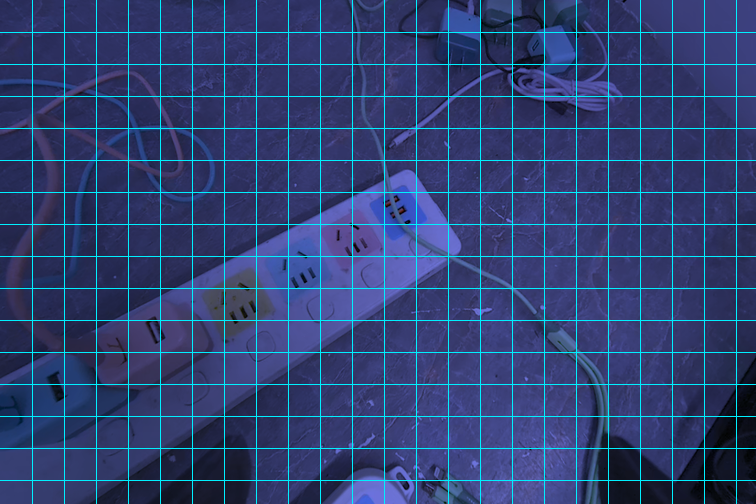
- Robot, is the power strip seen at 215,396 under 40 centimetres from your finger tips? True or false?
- true
